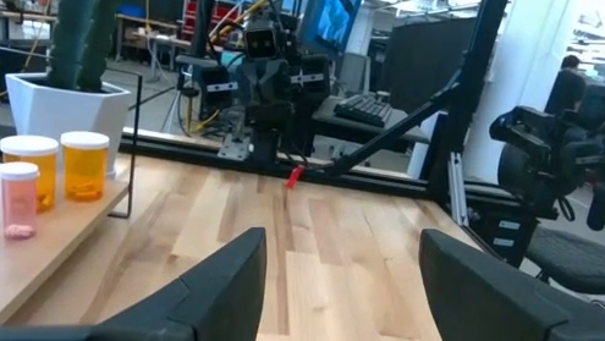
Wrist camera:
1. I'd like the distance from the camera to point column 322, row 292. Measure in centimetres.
49.5 cm
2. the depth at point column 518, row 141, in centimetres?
105.7 cm
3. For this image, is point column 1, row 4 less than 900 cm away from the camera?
yes
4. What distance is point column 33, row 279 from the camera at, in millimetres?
330 mm
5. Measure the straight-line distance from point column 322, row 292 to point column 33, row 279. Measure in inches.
12.0 in
